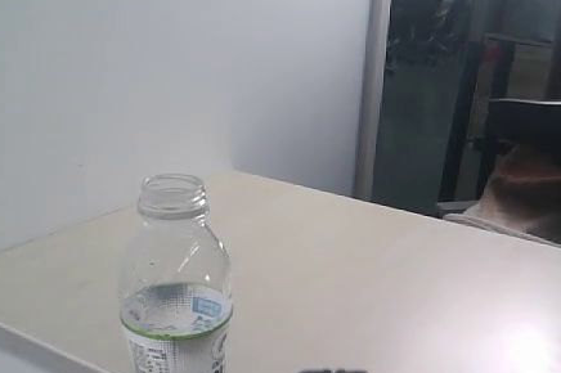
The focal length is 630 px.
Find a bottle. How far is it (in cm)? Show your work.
Location: (178, 341)
Edges: (128, 342), (225, 342)
Size in pixels = 225 - 128 = 97 px
Real size ≈ 5.8 cm
Distance from the camera = focal length × real size / size in pixels = 630 × 5.8 / 97 = 37.7 cm
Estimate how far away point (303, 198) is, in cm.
107.6
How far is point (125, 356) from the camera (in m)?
0.599
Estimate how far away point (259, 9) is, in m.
1.071
